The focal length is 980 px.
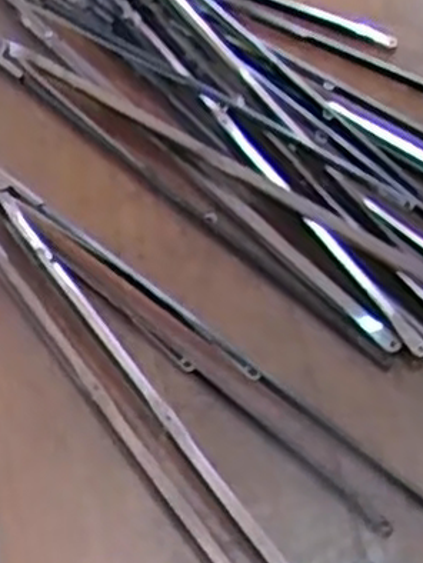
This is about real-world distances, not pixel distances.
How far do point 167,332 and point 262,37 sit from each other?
113 mm

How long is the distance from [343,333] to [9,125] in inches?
4.86

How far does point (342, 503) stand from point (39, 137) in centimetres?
14.4

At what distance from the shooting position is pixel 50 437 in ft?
0.789

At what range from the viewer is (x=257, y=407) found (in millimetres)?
242

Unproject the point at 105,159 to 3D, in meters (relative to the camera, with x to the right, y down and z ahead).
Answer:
(-0.031, -0.036, 0.291)

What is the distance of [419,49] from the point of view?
32.5cm

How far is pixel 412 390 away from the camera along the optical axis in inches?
9.78

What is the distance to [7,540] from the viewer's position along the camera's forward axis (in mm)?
223

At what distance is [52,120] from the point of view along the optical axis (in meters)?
0.300

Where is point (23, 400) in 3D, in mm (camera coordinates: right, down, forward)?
(-47, 30, 247)

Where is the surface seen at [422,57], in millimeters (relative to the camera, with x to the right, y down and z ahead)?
(70, -74, 322)

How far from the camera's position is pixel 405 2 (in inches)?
13.34

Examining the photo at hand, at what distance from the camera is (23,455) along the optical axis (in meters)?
0.237

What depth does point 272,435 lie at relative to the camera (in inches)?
9.40

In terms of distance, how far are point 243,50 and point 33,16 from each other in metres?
0.071
